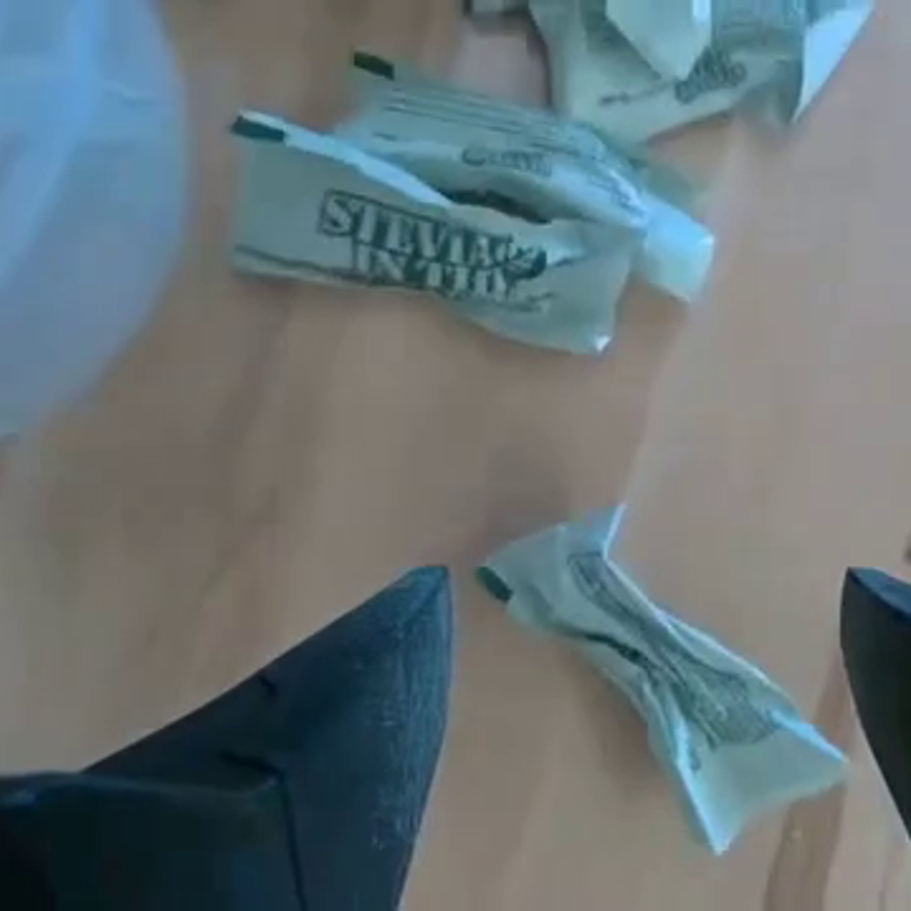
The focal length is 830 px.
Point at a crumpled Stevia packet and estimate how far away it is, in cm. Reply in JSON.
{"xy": [661, 671], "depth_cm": 13.3}
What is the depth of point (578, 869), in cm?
13.3
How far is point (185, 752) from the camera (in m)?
0.061
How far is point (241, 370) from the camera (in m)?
0.125
